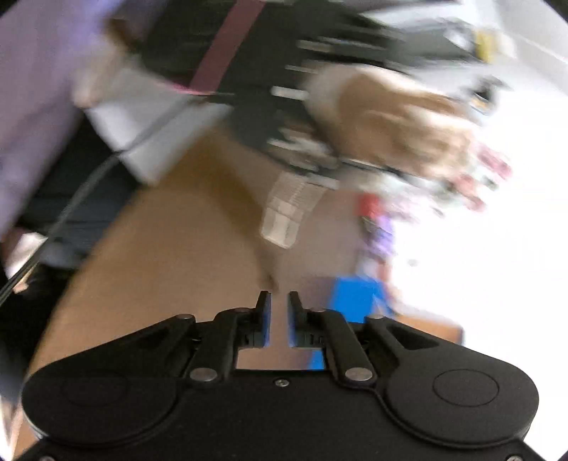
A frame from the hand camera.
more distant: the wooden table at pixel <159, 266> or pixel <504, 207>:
pixel <504, 207>
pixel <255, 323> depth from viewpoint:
9.3 cm
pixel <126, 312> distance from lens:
23.4 cm
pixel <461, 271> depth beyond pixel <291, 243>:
29.7 cm
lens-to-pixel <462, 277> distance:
77.6 cm
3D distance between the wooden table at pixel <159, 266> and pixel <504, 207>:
124.7 cm
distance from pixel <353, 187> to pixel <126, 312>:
71.3 cm
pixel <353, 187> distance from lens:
78.5 cm
